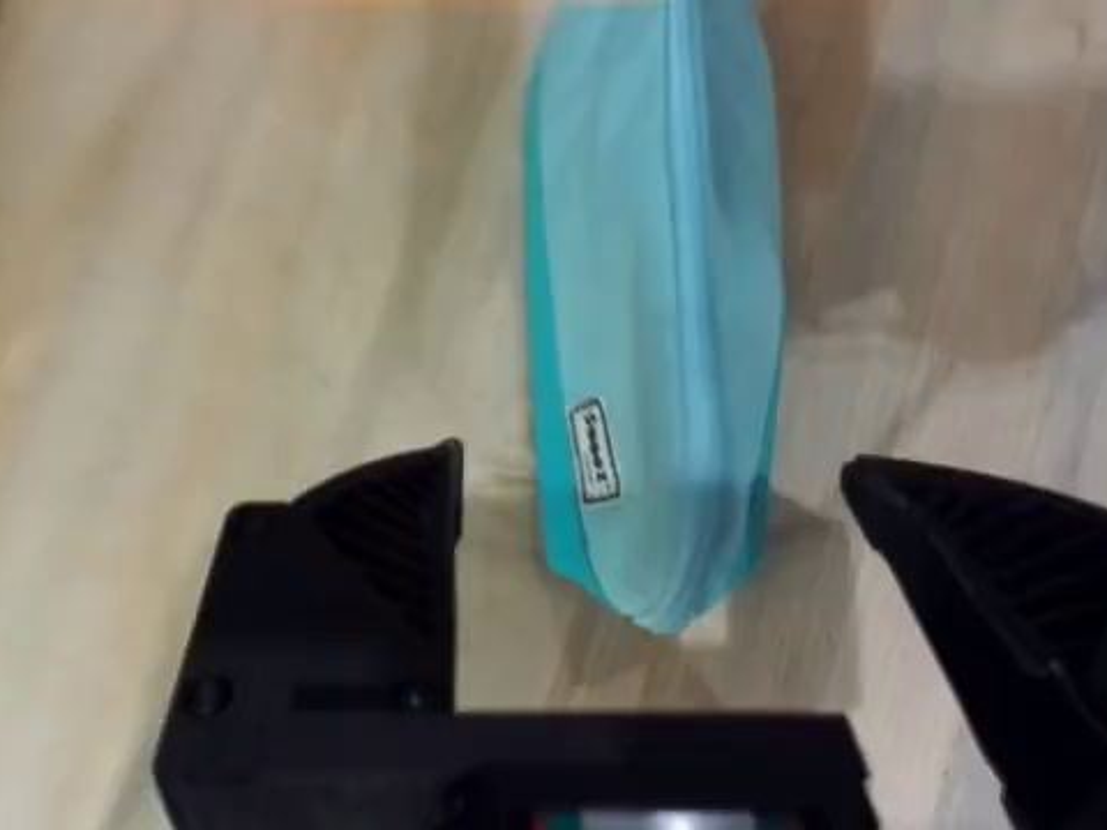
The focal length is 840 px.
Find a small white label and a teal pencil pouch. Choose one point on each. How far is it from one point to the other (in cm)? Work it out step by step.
Small white label: at (598, 473), depth ≈ 26.5 cm
Teal pencil pouch: at (653, 287), depth ≈ 24.3 cm
Offset in the image plane ≈ 5.7 cm
Depth offset = 26.5 - 24.3 = 2.2 cm
Distance = √(offset in the image plane² + depth offset²) = √(5.7² + 2.2²) = 6.1 cm
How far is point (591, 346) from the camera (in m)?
0.267
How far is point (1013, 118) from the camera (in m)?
0.327
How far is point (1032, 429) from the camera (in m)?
0.308
